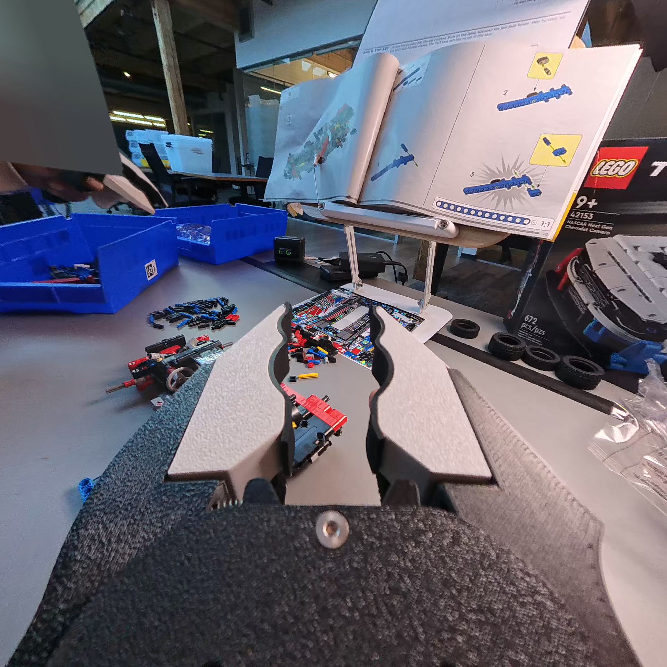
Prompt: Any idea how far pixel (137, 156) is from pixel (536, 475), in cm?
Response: It comes to 572.8 centimeters.

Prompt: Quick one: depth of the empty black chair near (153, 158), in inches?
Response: It's roughly 115.6 inches from the lens.

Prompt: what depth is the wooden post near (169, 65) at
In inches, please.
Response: That's 158.1 inches.

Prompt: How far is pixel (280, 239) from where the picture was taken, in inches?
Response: Roughly 27.4 inches from the viewpoint.

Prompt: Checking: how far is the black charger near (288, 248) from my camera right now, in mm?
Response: That's 703 millimeters.

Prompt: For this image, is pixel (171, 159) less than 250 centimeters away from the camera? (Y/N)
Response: N

